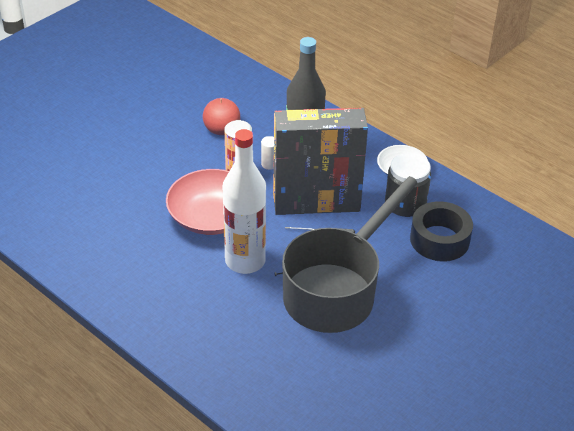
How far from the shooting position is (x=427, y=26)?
364.4 cm

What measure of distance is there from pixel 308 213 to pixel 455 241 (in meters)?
0.298

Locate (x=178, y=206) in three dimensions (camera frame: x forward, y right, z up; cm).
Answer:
(207.9, -21.2, 1.8)

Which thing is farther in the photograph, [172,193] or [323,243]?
[172,193]

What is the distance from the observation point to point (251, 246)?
1.929 meters

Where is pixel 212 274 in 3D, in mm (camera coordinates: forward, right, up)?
(1971, -137, -110)

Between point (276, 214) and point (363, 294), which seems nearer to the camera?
point (363, 294)

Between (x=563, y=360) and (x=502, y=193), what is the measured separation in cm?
124.5

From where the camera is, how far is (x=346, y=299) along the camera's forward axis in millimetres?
1817

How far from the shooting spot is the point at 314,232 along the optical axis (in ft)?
6.326

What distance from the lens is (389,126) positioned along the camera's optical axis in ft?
10.662

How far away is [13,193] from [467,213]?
893 millimetres

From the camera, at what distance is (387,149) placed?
7.229 feet

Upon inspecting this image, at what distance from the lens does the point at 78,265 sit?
1.982m

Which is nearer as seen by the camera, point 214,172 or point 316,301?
point 316,301

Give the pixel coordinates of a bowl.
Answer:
(199, 201)

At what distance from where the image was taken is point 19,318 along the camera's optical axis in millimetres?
2670

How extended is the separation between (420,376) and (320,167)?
0.446 m
